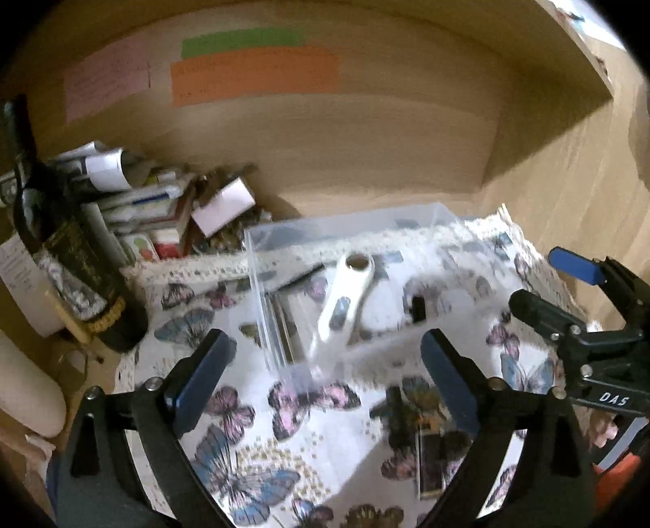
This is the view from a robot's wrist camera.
Pixel 390,139 closer than 600 millimeters to the lens?
A. No B. Yes
B. Yes
Checking: how far is pixel 235,115 from my camera right now?
A. 857 millimeters B. 383 millimeters C. 573 millimeters D. 256 millimeters
D. 256 millimeters
Tell me the distance from the viewpoint to pixel 412,104.
A. 293 millimeters B. 146 millimeters
A. 293 millimeters
What is the depth value of pixel 443,309?
A. 250 millimeters B. 148 millimeters
A. 250 millimeters
How far from the camera would you say pixel 436,401 is?
A. 122 millimeters B. 486 millimeters C. 193 millimeters D. 307 millimeters
C. 193 millimeters
Looking at this photo, what's the depth of pixel 477,292?
A. 294 millimeters B. 139 millimeters
A. 294 millimeters
How far back from the lens is pixel 530,331?
A. 784 millimeters B. 436 millimeters C. 242 millimeters
C. 242 millimeters
how far pixel 477,292 from pixel 436,401
A. 170 millimeters B. 1072 millimeters C. 581 millimeters D. 315 millimeters
A. 170 millimeters
